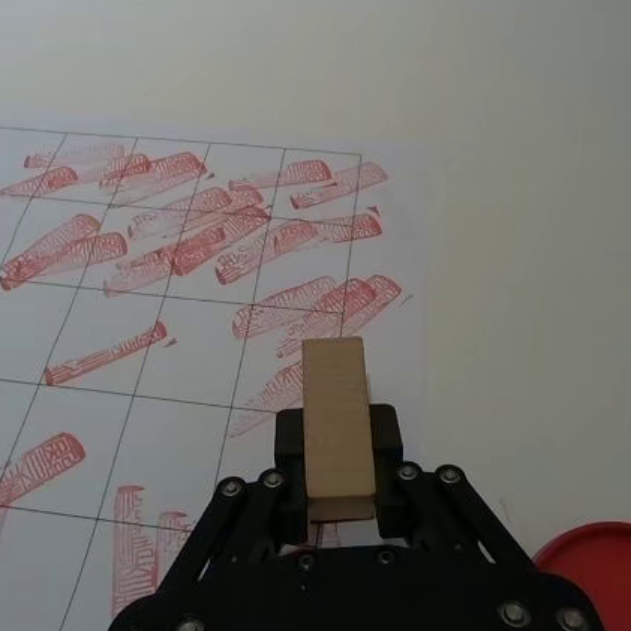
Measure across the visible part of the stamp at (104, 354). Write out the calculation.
True span: about 4.3 cm
Edge pixels: (46, 379), (166, 328)
Apparent span = sqrt((166 - 46)^2 + (379 - 328)^2) = 130 px
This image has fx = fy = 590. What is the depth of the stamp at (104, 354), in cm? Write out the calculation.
Distance = focal length * true span / apparent span = 590 * 4.3 / 130 = 19.5 cm
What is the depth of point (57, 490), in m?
0.18
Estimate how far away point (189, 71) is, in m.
0.28
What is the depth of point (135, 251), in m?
0.23
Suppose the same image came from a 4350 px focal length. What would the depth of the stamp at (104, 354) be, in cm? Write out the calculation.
Distance = focal length * true span / apparent span = 4350 * 4.3 / 130 = 143.9 cm
